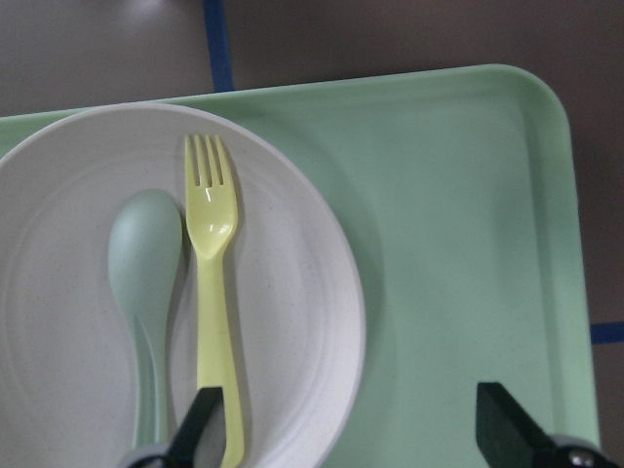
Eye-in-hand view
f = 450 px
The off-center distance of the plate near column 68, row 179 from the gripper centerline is 13.2 centimeters to the left.
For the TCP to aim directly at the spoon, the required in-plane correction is 9.2 centimeters to the left and 5.3 centimeters up.
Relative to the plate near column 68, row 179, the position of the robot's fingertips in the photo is lower.
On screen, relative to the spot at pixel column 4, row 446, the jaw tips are higher.
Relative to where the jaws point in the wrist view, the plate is 7.8 centimeters up.
